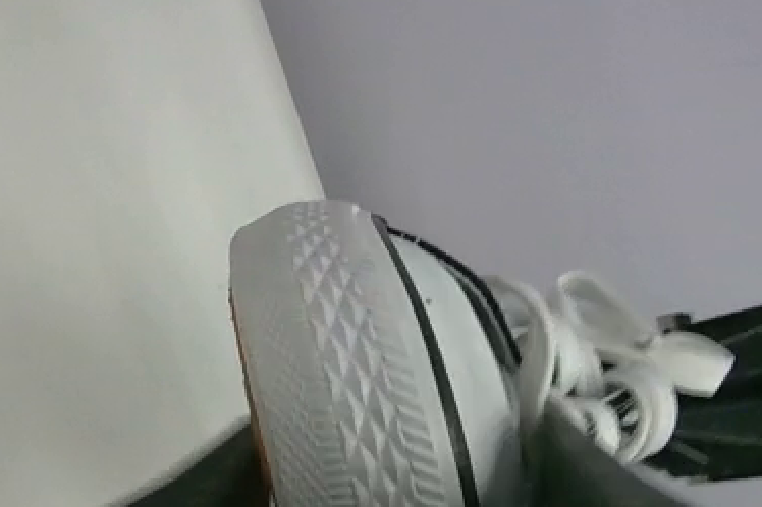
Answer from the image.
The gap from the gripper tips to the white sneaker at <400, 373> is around 4 centimeters.
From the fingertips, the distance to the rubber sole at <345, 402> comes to 4 centimeters.
